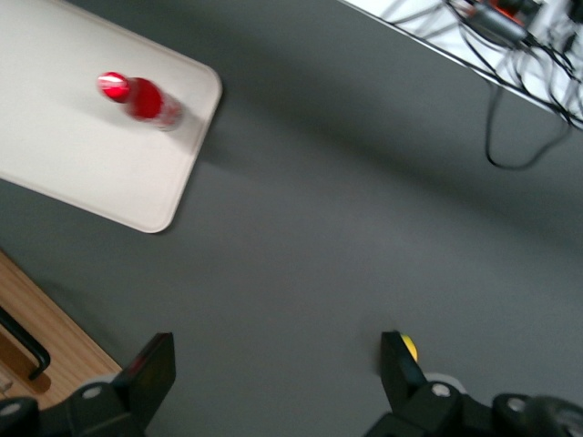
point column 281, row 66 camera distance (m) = 0.53
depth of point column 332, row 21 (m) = 0.53
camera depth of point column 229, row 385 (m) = 0.59
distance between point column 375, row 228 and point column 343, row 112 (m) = 0.19
